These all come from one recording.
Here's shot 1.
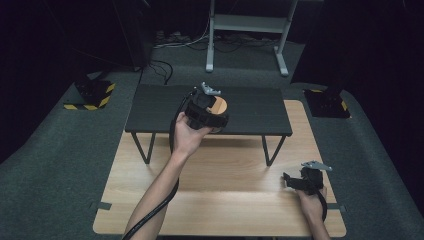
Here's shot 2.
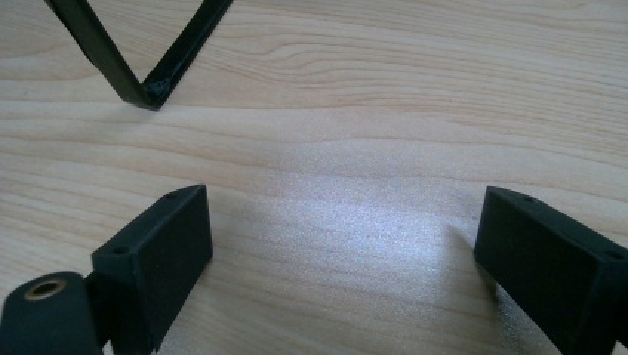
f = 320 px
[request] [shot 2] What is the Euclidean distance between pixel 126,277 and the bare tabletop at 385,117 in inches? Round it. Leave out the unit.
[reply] 6
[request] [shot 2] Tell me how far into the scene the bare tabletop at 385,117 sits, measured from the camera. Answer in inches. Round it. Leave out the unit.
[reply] 7
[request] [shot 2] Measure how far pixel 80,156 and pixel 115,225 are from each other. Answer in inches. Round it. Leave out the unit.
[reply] 2
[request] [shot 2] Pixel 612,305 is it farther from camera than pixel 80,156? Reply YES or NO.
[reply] NO.
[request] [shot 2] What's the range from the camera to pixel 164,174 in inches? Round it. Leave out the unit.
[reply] 6
